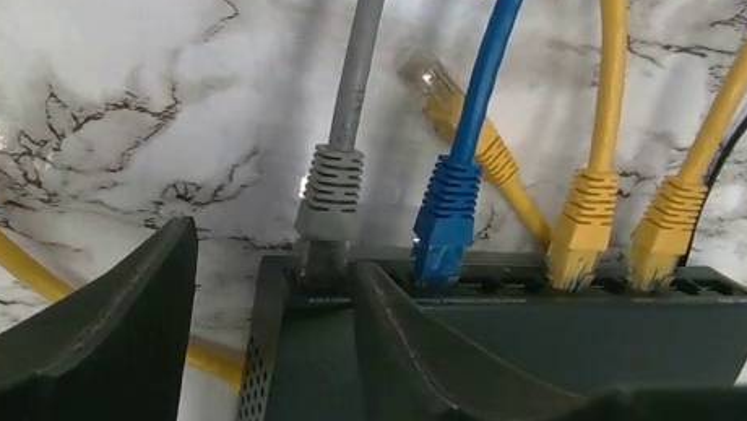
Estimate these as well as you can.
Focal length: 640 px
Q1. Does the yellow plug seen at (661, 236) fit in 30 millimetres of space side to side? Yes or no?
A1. yes

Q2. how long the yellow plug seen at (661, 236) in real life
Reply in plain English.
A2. It measures roughly 34 millimetres.

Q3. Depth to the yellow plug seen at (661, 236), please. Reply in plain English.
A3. 180 millimetres or so.

